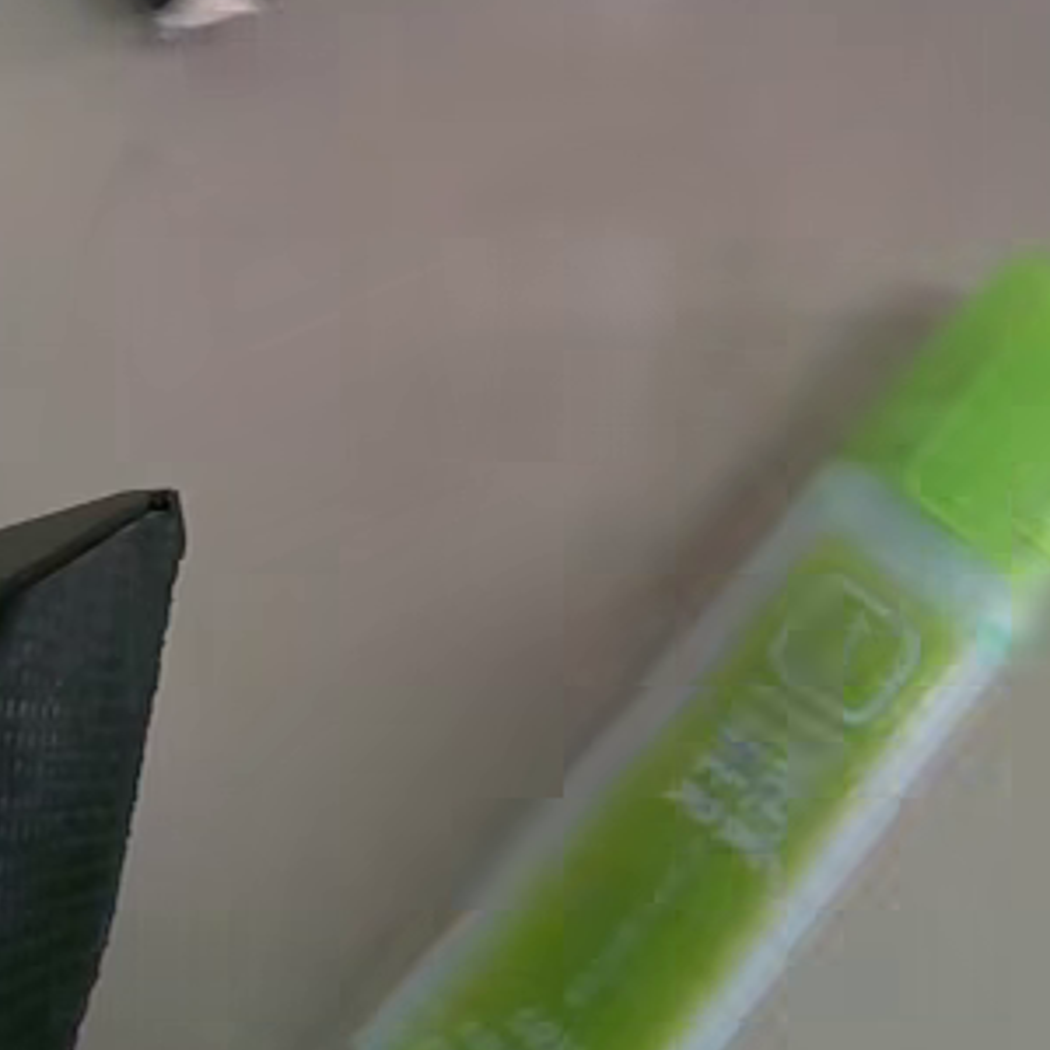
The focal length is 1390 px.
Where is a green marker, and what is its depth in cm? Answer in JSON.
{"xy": [775, 740], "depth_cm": 13.2}
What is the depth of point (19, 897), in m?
0.071
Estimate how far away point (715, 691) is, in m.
0.136
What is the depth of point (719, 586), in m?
0.152
